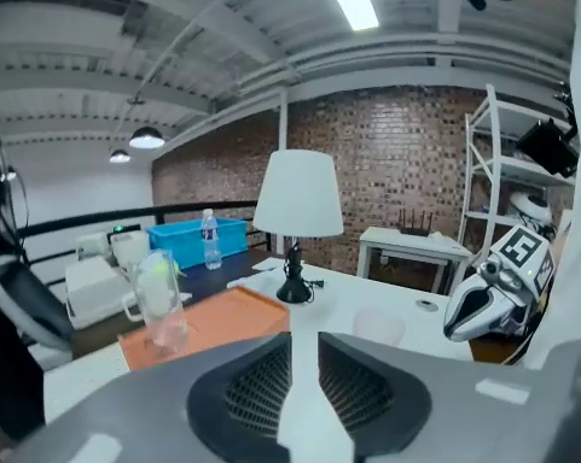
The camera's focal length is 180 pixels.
[INFO] the brick wall near (x=401, y=164) camera range: 1.71 metres
[INFO] greater camera distance (the surface at (x=205, y=181), the surface at (x=324, y=122)): The surface at (x=205, y=181)
[INFO] the surface at (x=439, y=153) camera depth: 1.47 metres
